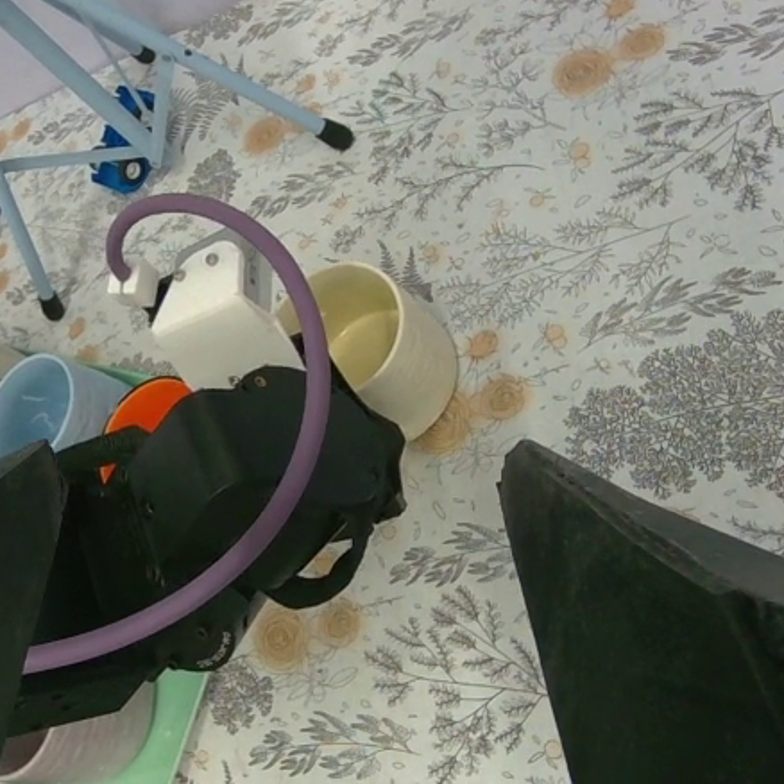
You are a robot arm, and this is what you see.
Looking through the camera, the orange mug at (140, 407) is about 516 millimeters away.
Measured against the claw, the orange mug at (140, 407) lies left.
